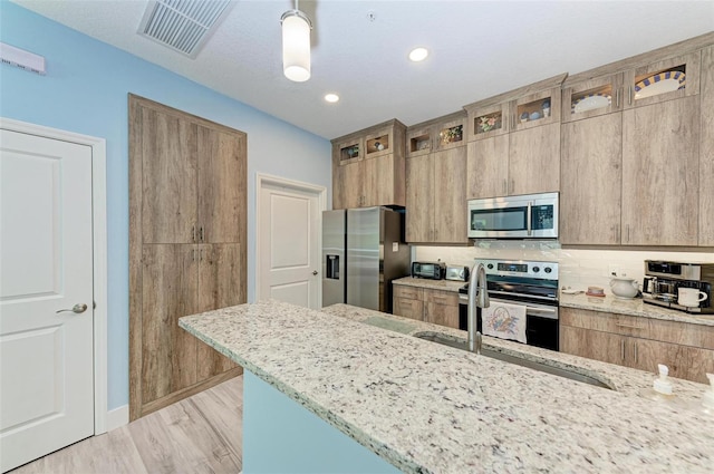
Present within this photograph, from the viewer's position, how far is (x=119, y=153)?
2033mm

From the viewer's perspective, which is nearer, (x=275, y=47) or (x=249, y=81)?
(x=275, y=47)

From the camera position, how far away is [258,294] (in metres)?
2.95

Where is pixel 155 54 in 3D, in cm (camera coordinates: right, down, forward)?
(-154, -140, 207)

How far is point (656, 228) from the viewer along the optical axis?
6.86 feet

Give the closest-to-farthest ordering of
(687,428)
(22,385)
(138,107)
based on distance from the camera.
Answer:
(687,428) < (22,385) < (138,107)

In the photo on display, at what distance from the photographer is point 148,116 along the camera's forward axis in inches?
85.2

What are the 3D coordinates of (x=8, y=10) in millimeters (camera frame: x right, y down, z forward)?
(-2071, -1345, 1612)

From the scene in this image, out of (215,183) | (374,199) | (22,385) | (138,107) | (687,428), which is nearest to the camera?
(687,428)

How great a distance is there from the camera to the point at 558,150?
96.5 inches

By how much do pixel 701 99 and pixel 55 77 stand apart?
14.5 feet

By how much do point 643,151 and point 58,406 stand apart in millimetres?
4614

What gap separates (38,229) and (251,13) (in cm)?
191

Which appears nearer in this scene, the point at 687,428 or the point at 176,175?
the point at 687,428

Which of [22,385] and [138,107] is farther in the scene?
[138,107]

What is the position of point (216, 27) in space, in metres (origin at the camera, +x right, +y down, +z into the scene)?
(-0.92, -1.38, 1.78)

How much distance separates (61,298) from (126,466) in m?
1.16

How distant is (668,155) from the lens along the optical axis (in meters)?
2.04

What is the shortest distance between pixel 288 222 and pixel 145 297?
1626mm

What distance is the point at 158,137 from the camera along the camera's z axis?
2.21 metres

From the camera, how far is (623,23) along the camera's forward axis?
5.78 feet

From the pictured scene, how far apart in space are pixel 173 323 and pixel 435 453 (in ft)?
8.24

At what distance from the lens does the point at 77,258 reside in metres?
1.87
